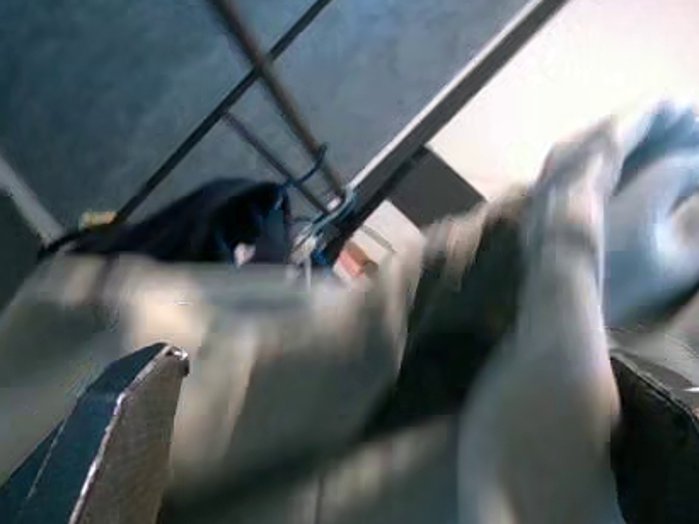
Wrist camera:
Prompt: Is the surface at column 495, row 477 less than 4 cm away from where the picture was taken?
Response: no

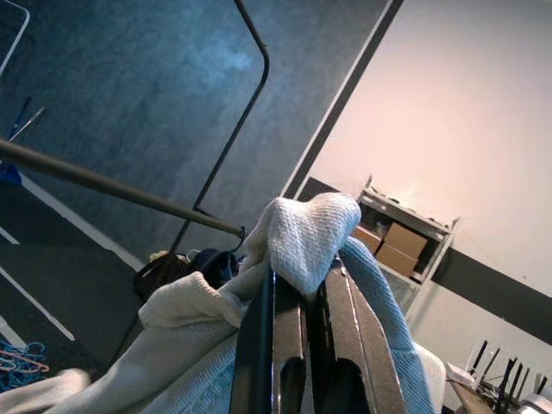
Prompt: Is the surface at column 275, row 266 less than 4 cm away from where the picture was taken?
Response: no

